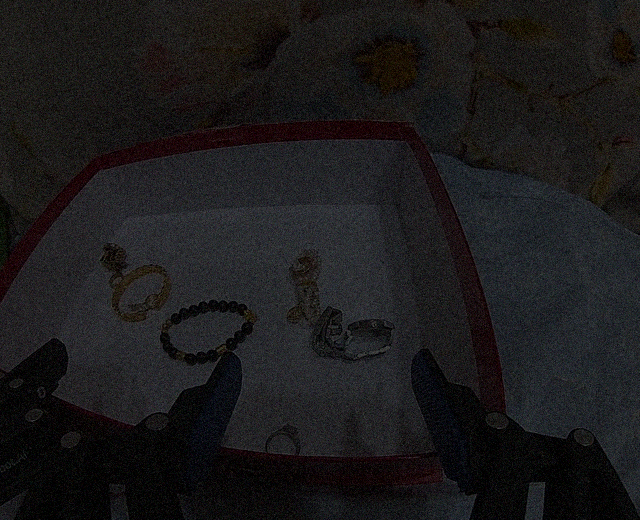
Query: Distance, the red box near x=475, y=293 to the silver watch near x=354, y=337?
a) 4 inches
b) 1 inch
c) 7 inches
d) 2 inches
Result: a
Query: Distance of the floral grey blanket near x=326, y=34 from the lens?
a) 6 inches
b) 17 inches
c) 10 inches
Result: c
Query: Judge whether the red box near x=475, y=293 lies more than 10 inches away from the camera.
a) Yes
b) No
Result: b
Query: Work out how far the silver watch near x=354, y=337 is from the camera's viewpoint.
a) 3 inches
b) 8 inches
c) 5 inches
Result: b
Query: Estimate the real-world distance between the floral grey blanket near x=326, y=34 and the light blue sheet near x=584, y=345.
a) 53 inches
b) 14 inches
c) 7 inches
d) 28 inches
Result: b
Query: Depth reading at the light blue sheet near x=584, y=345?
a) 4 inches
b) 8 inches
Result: b
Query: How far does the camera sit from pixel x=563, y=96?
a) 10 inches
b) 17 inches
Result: a
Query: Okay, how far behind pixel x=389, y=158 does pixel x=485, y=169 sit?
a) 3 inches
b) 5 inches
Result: a
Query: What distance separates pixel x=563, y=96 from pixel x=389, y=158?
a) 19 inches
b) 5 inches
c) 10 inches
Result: c
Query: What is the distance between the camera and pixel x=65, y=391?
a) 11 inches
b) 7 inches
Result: b
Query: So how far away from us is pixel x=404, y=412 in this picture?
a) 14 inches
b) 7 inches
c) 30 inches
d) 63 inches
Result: b
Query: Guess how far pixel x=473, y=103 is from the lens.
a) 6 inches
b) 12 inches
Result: b
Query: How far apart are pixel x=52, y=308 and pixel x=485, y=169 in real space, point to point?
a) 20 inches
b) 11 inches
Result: a
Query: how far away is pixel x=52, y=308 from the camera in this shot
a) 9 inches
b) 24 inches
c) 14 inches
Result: a
